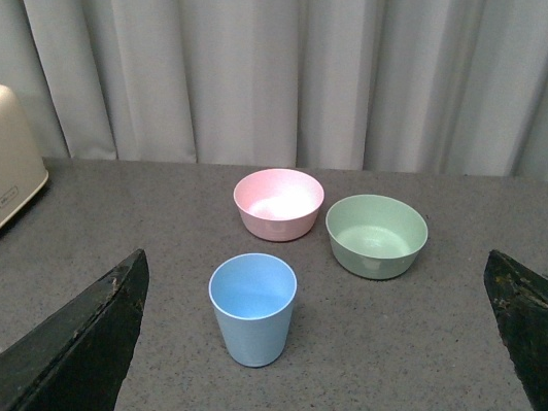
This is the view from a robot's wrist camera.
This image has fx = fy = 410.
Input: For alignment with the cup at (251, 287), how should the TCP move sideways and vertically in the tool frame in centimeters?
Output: left: 3.2 centimetres, down: 23.9 centimetres
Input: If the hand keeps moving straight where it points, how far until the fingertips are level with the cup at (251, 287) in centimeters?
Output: roughly 22.0 centimetres
